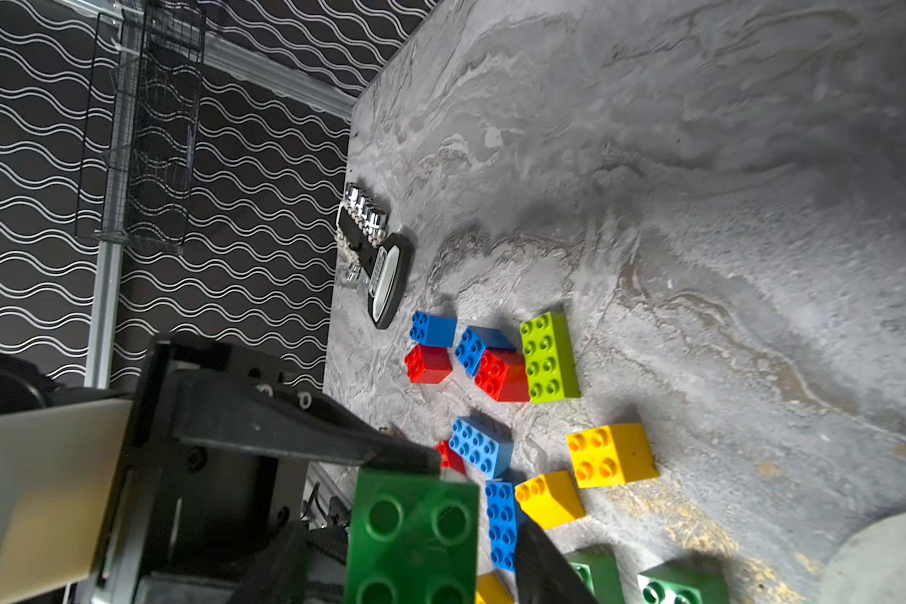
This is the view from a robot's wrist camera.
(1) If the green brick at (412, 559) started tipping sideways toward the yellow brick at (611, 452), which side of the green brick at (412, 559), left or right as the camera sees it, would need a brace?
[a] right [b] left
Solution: a
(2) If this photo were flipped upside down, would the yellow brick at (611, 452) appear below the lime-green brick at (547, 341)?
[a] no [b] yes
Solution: a
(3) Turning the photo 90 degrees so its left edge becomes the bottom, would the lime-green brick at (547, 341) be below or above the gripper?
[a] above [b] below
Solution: a
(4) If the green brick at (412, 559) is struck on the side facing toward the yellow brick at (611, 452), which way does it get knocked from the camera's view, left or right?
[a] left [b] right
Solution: a
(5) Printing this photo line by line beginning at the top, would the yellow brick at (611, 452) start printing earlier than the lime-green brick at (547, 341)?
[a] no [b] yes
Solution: a
